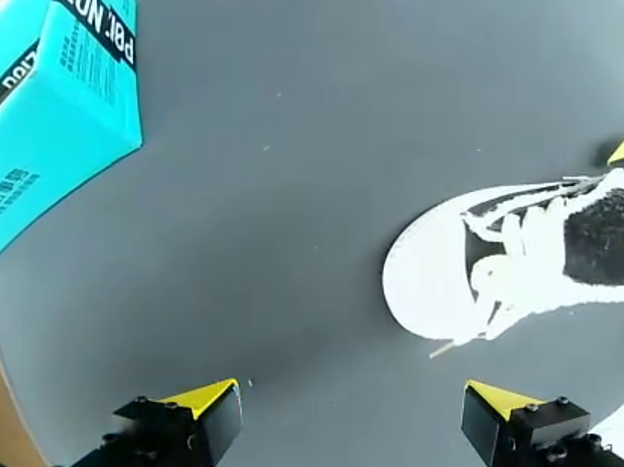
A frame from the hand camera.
[INFO] the shoe at (518, 251)-the spot at pixel (546, 387) closer to camera: The shoe at (518, 251)
[INFO] the spot at pixel (451, 271) z-depth: 7.1 inches
[INFO] depth to the spot at pixel (313, 65): 9.9 inches
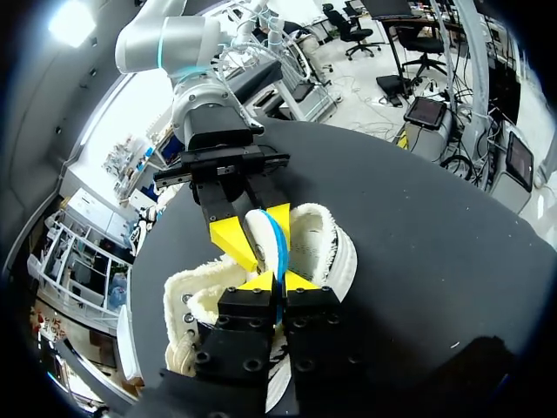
[INFO] the shoe at (325, 251)-the spot at pixel (136, 177) closer to camera: The shoe at (325, 251)
[INFO] the insole at (277, 243) z-depth: 4.3 inches
[INFO] depth to the spot at pixel (404, 117): 26.1 inches
